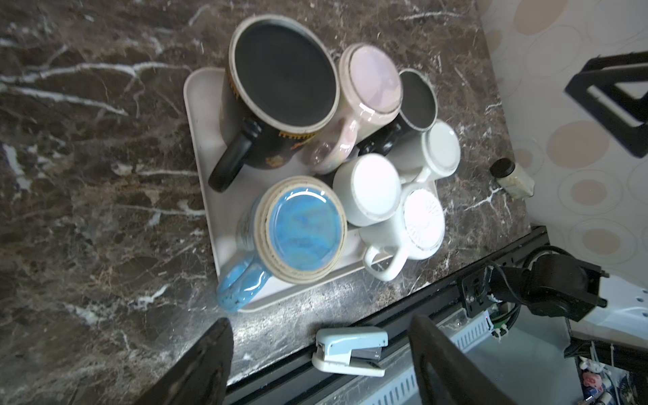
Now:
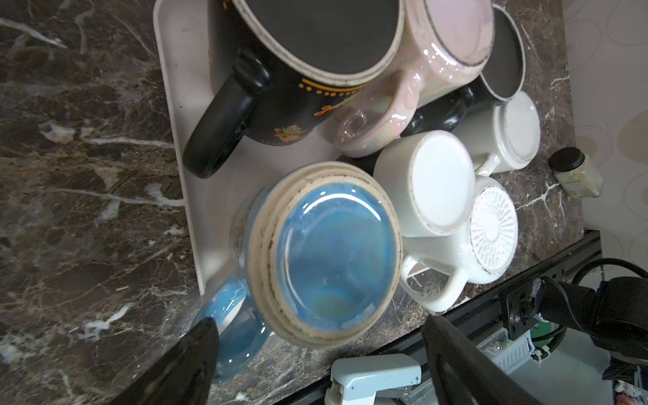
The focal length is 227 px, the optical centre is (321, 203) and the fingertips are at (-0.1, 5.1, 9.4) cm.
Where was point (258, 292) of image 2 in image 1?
[259, 246]
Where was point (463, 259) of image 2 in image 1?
[401, 240]
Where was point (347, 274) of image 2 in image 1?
[311, 240]
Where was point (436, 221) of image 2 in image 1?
[373, 211]
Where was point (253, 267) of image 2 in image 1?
[256, 232]
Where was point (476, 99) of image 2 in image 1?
[404, 130]
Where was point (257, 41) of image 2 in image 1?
[253, 114]
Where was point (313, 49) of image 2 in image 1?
[286, 113]
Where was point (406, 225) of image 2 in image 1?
[352, 214]
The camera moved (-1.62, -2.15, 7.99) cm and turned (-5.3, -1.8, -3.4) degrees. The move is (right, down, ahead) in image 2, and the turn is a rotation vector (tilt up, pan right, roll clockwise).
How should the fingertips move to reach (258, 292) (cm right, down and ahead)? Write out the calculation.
Same point in image 1: (259, 246)
Lens distortion: small
With the camera's turn undone = (259, 246) rotated by (5.3, 1.8, 3.4) degrees = (266, 221)
Disparity in y = 221 - 292 = -71 px
Pixels from centre = 221 - 203 = 18 px
Depth = (focal length * move down - pixels from centre * move ahead) / disparity = (227 * (-2.15) - 18 * 7.99) / (-71) = (-488.05 - 143.82) / (-71) = -631.87 / (-71) = 8.9 cm
Right of the camera: about -2.4 cm
Down from the camera: about 3.3 cm
From the fingertips = (right, down, depth) - fingertips = (-2.4, 3.3, 8.9) - (-0.1, 5.1, 9.4) = (-2.3, -1.8, -0.5) cm
Would closing now pinch that exact spot? no
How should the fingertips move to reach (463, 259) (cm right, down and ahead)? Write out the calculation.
Same point in image 1: (401, 240)
Lens distortion: small
With the camera's turn undone = (401, 240) rotated by (5.3, 1.8, 3.4) degrees = (406, 224)
Disparity in x = 406 - 463 = -57 px
Pixels from centre = 406 - 321 = 85 px
Depth = (focal length * move right - pixels from centre * move ahead) / disparity = (227 * (-1.62) - 85 * 7.99) / (-57) = (-367.74 - 679.15) / (-57) = -1046.89 / (-57) = 18.4 cm
Right of the camera: about 11.6 cm
Down from the camera: about 4.3 cm
From the fingertips = (right, down, depth) - fingertips = (11.6, 4.3, 18.4) - (-0.1, 5.1, 9.4) = (11.7, -0.8, 9.0) cm
Would closing now pinch that exact spot? no
